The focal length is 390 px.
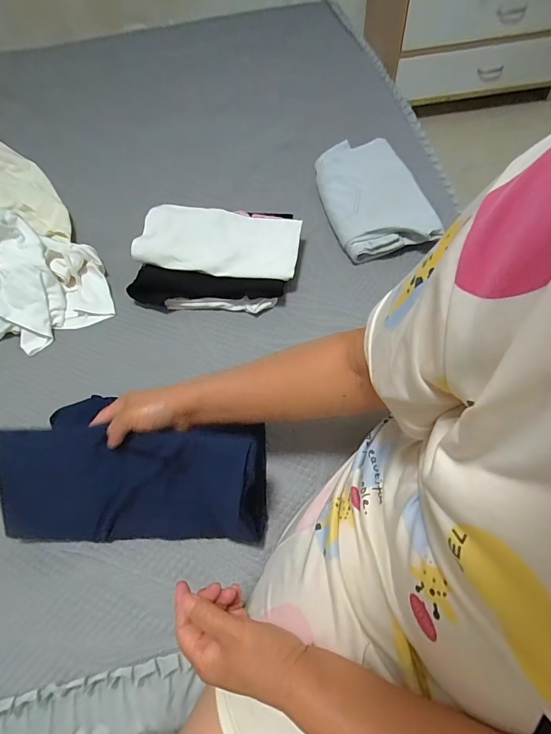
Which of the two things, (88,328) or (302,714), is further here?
(88,328)

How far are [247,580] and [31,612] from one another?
0.27 meters

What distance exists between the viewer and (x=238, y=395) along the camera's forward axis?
0.42m

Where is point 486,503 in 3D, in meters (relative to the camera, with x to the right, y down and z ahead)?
(0.130, 0.084, 0.237)

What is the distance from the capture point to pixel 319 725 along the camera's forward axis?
0.29 meters

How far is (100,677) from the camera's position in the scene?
42.2cm

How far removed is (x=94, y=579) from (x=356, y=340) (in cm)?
43.8

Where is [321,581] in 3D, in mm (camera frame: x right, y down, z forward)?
(46, 214, 386)

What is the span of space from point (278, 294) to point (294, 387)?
0.915 ft

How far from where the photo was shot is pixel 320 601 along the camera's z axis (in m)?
0.38

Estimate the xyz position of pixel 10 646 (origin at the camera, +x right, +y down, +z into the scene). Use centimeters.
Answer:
(-31.4, 33.2, 45.7)

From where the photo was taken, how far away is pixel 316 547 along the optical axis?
41.0 cm

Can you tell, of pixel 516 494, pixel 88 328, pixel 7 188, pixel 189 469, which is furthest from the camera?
pixel 7 188

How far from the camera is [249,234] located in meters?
0.67

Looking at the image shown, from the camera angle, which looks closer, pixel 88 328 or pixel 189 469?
pixel 189 469

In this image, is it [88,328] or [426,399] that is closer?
[426,399]

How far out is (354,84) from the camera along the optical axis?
957mm

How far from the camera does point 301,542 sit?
434 millimetres

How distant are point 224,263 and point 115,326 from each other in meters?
0.22

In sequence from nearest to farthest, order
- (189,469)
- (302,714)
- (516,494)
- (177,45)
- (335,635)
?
(516,494), (302,714), (335,635), (189,469), (177,45)

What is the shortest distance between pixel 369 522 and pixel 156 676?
0.963 feet

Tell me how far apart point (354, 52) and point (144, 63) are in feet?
1.82

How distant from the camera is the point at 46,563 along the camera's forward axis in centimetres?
49.8
